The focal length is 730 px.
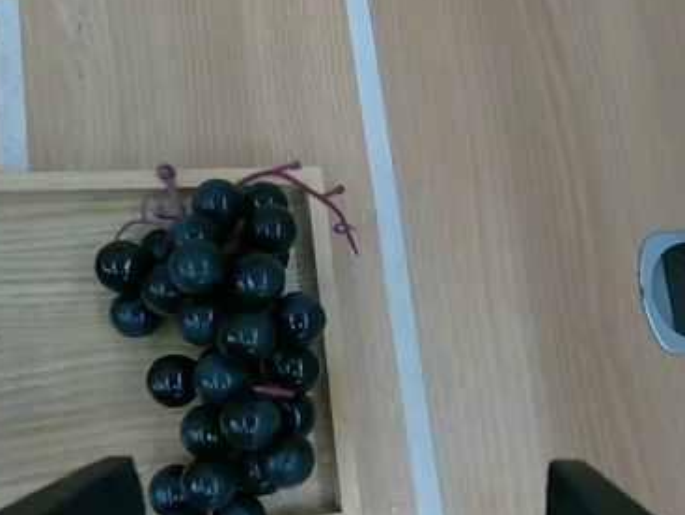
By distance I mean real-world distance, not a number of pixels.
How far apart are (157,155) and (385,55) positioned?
0.128 meters

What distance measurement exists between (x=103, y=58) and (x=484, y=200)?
196 millimetres

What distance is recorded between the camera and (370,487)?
13.01 inches

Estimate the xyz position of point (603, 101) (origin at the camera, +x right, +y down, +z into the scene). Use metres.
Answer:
(0.150, -0.090, 0.405)

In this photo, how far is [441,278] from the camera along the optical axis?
36.1 cm

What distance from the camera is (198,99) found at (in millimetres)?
358

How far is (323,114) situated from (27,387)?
0.183m

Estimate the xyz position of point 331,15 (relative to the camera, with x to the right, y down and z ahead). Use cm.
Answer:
(-0.5, -12.5, 38.3)

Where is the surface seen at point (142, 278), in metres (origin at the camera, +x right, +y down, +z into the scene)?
(-0.079, 0.009, 0.299)

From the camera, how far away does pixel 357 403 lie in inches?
13.33

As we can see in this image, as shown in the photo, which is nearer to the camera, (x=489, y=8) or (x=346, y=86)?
(x=346, y=86)

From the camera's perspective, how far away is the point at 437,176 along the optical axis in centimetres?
37.4

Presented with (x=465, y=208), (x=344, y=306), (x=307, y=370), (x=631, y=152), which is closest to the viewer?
(x=307, y=370)

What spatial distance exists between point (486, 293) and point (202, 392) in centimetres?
15.7

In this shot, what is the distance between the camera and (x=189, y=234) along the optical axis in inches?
11.36

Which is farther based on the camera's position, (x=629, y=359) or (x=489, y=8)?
(x=489, y=8)

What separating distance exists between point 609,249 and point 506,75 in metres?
0.111

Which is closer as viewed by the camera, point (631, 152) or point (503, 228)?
point (503, 228)

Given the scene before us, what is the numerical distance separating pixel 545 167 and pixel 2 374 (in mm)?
278

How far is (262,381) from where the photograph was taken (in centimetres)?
27.5

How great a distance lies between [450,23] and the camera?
39.6 centimetres

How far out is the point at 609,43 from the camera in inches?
16.32

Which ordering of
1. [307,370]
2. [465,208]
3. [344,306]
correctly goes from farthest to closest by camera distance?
[465,208]
[344,306]
[307,370]
